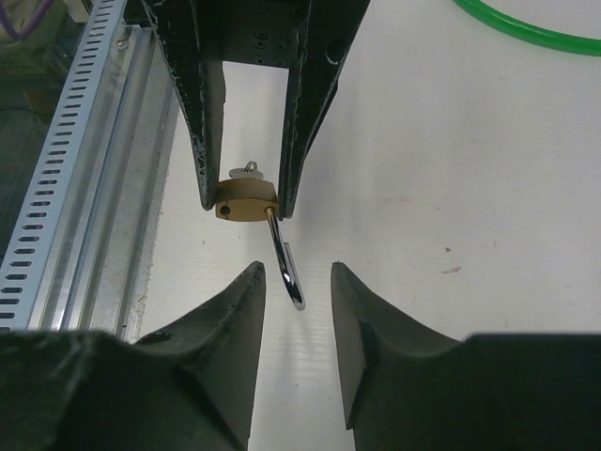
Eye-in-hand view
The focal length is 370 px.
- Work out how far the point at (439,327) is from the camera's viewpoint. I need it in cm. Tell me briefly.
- Roughly 25.7 cm from the viewpoint.
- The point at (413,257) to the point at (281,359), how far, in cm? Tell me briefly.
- Around 12.3 cm.
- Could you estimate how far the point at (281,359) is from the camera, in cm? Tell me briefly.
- 25.5 cm or so.
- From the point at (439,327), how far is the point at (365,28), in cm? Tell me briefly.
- About 30.3 cm, straight-line.
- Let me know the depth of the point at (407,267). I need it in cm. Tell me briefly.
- Approximately 27.6 cm.
